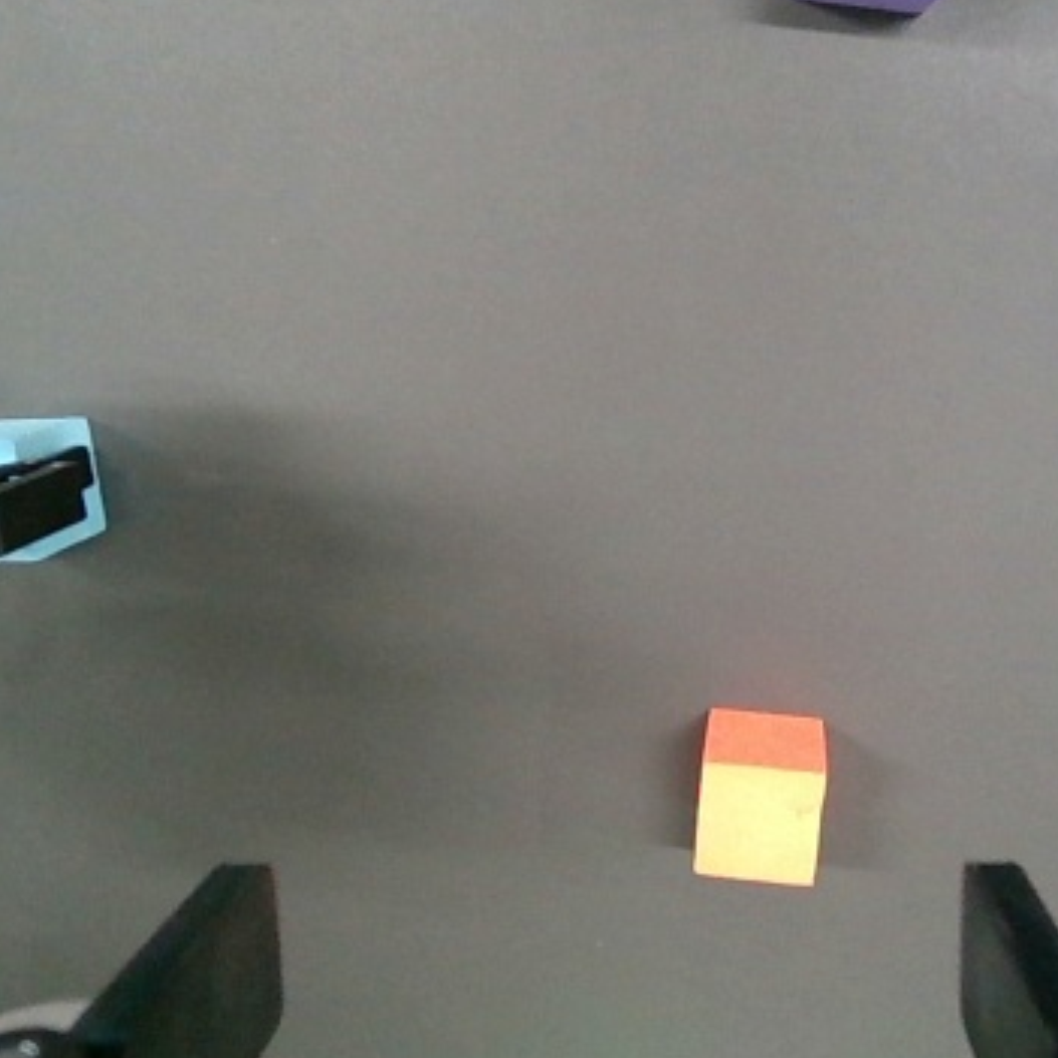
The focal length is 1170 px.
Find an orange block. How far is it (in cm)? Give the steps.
Position in the image: (764, 761)
Opposite edges: (753, 878), (769, 716)
Size in the image = √((769 - 753)² + (878 - 716)²) = 163 px
Real size ≈ 8.1 cm
Distance from the camera = focal length · real size / size in the image = 1170 · 8.1 / 163 = 58.1 cm
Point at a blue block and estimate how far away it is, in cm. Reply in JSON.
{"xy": [7, 441], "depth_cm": 55.8}
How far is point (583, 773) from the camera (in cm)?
63.8
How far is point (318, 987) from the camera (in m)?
0.686
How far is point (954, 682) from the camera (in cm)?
60.7
